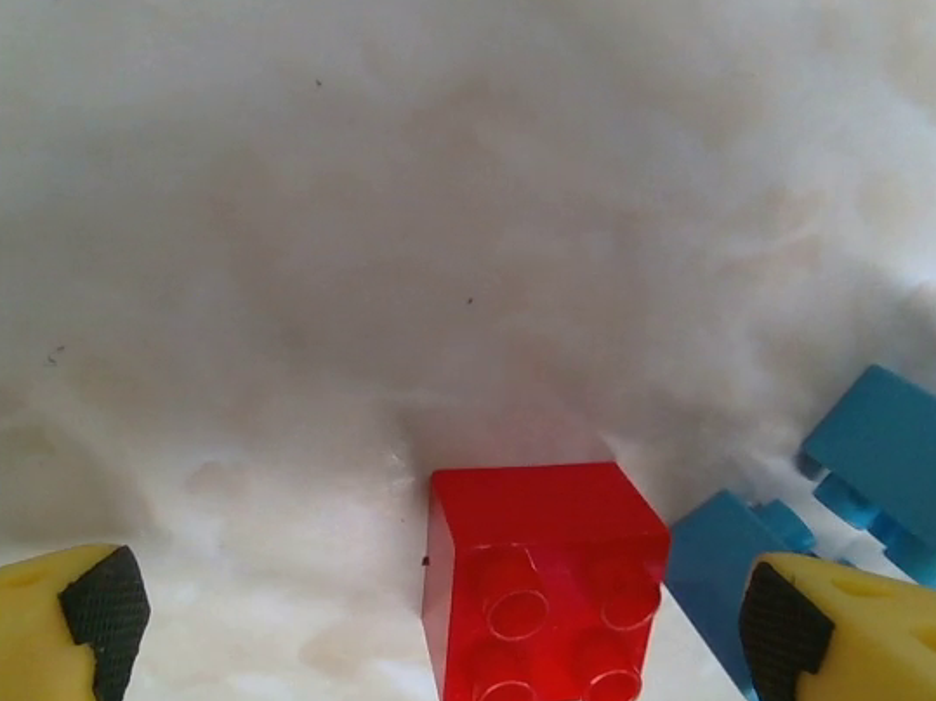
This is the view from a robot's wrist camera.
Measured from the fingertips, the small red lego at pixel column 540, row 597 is 0.5 in away.
